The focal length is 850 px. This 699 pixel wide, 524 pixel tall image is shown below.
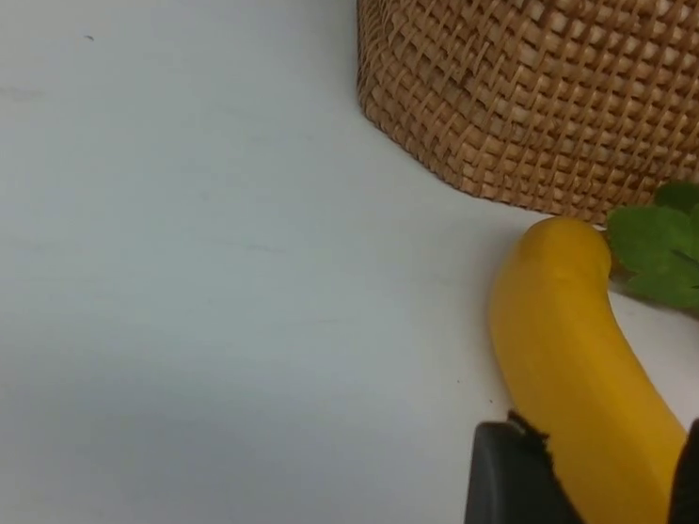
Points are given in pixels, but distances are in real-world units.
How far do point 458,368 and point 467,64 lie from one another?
11.3 centimetres

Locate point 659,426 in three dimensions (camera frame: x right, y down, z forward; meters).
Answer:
(0.080, 0.043, 0.229)

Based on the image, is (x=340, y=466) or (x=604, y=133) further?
(x=604, y=133)

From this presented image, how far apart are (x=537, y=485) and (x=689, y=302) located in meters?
0.252

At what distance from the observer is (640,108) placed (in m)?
0.317

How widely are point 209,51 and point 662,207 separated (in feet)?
0.613

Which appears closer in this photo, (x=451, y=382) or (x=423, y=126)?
(x=451, y=382)

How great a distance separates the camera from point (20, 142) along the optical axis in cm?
27.9

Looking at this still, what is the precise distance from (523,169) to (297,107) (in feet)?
0.303

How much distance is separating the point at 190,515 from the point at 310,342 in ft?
0.232

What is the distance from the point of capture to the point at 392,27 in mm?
336

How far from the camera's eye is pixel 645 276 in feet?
1.049

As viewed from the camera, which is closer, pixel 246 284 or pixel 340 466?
pixel 340 466

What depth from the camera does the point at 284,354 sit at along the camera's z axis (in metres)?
0.256

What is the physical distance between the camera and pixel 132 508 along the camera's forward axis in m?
0.206

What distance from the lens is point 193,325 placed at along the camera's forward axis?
251 millimetres

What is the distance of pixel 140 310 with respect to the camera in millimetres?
248

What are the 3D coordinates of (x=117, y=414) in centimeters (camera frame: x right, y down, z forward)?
(-6.2, 4.1, 22.2)

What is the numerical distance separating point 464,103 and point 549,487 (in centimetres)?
24.0

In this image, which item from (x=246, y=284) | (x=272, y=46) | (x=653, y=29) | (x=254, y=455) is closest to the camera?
(x=254, y=455)

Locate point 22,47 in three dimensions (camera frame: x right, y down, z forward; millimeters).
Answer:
(-124, -81, 313)

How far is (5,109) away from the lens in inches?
11.30

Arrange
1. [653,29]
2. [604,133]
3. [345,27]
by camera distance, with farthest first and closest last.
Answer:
[345,27]
[604,133]
[653,29]
